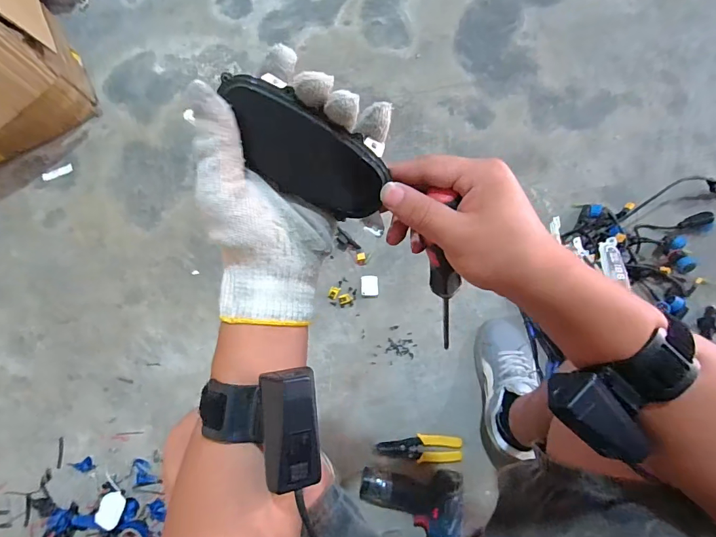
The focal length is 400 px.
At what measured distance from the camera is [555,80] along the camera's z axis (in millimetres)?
1003

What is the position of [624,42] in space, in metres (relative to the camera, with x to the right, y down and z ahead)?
(0.707, -0.598, 1.050)

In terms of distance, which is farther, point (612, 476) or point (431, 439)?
point (431, 439)

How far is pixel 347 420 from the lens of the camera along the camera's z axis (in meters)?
0.769

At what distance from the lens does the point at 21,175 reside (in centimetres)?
96.5

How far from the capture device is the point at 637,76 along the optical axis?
0.996 m

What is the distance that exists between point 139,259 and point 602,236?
997mm

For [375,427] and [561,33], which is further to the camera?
[561,33]

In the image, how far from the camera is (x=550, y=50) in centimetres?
103.5

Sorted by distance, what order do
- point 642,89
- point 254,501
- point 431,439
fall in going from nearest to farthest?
point 254,501 → point 431,439 → point 642,89

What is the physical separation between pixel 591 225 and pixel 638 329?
2.260ft

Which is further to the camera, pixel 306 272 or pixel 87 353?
pixel 87 353

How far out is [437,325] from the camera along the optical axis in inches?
33.14

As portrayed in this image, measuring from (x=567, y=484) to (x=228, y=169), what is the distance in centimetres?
39.7

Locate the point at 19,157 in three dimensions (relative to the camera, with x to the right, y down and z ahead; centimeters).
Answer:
(-81.3, -26.6, 94.9)

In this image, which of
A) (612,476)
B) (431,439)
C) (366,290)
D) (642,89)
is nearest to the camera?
(612,476)

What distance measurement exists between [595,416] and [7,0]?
1.189 metres

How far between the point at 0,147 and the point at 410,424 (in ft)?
3.596

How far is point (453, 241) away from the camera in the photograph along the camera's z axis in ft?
0.850

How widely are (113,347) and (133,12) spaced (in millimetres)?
904

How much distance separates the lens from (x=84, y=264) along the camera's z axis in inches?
33.47

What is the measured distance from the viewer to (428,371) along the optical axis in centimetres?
81.9

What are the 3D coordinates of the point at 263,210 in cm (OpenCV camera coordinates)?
(-6.2, -3.8, 25.9)
